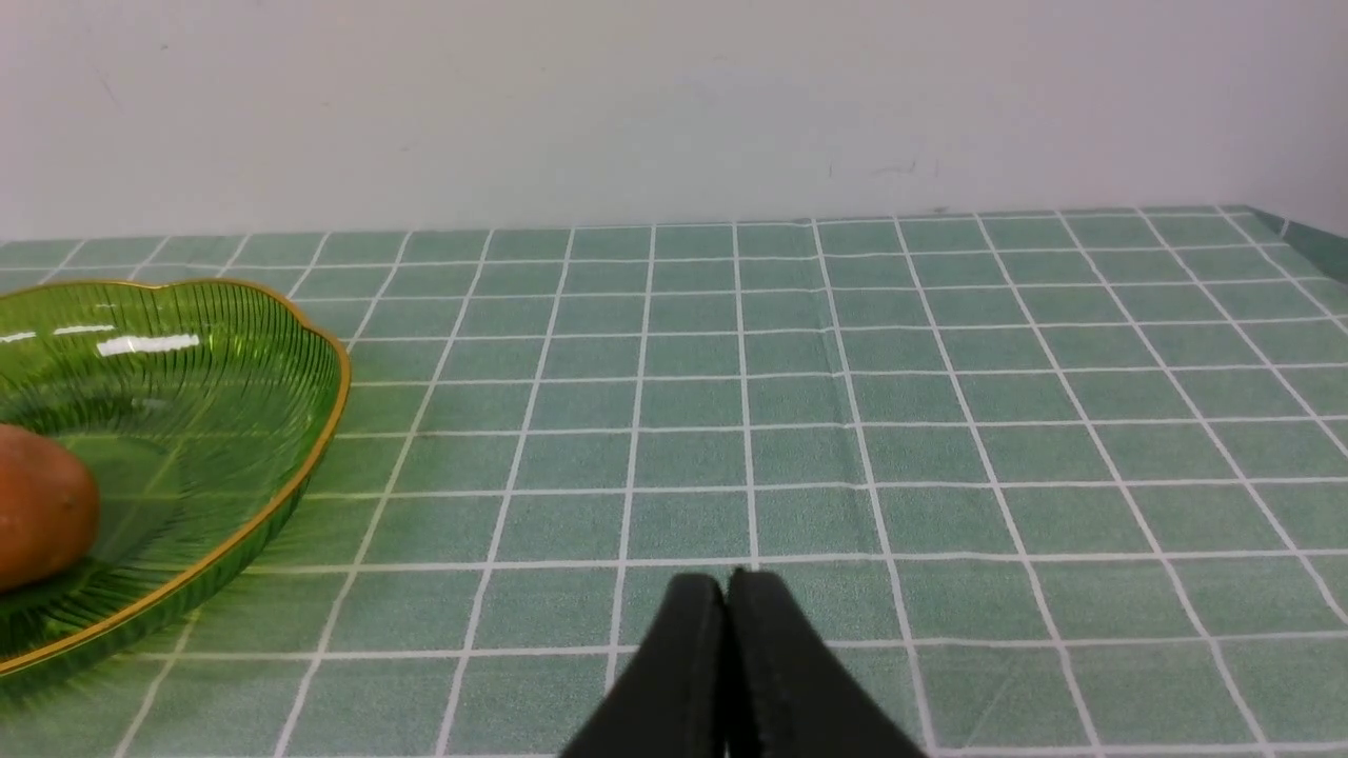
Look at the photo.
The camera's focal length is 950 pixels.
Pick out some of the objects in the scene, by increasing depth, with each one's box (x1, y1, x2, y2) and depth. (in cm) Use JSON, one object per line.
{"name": "orange round fruit", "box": [0, 424, 100, 593], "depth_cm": 31.7}
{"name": "green bowl", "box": [0, 279, 351, 696], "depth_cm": 42.4}

